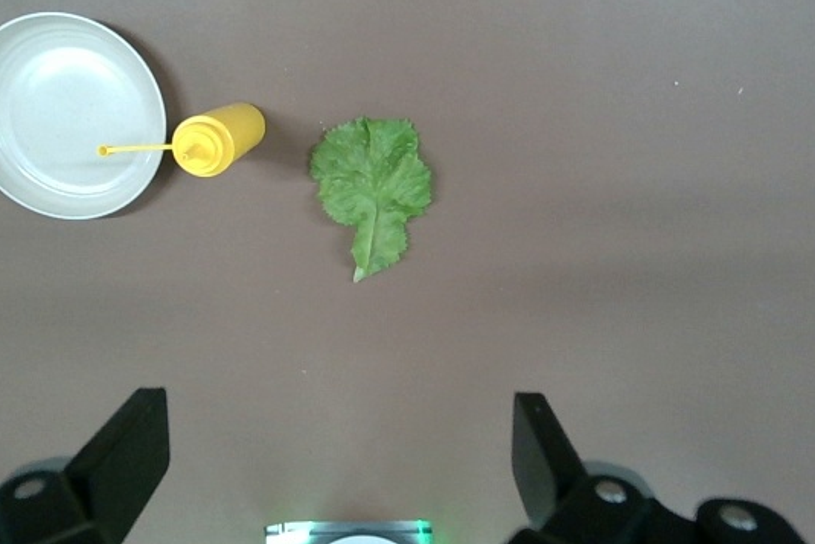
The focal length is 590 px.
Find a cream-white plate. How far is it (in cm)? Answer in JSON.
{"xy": [57, 86], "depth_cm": 57.3}
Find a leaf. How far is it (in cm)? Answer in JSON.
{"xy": [372, 177], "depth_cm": 58.2}
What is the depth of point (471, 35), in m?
0.568
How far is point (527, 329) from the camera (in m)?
0.636
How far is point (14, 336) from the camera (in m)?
0.638
